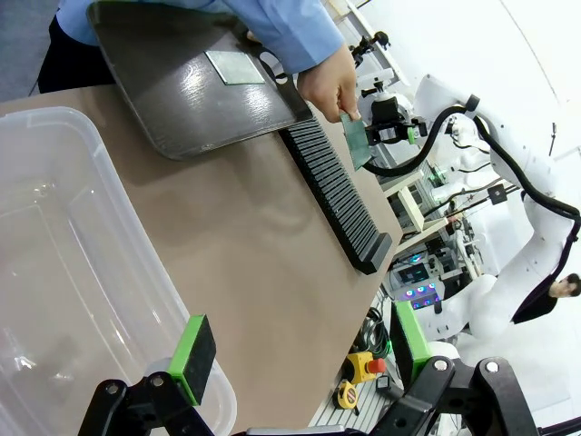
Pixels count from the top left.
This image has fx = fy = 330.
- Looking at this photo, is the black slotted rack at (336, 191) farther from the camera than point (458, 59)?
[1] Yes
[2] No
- 2
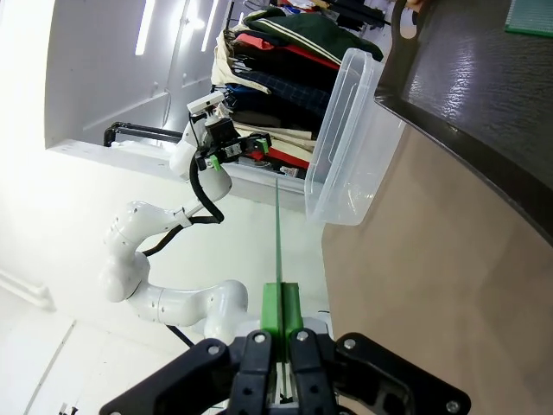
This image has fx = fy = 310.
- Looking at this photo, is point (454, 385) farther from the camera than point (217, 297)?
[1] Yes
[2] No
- 2
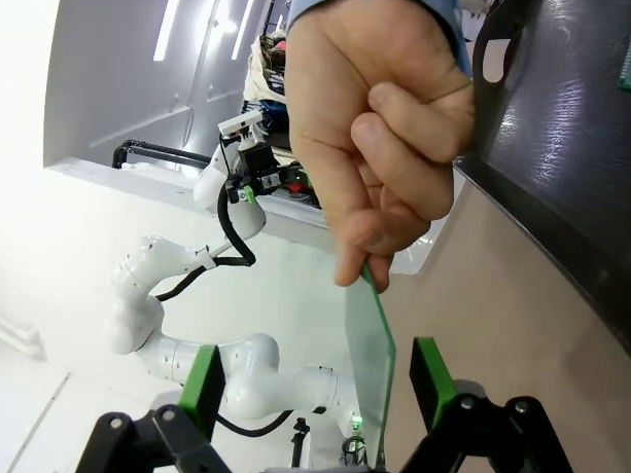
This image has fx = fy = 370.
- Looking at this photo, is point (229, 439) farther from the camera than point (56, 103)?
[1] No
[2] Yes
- 2
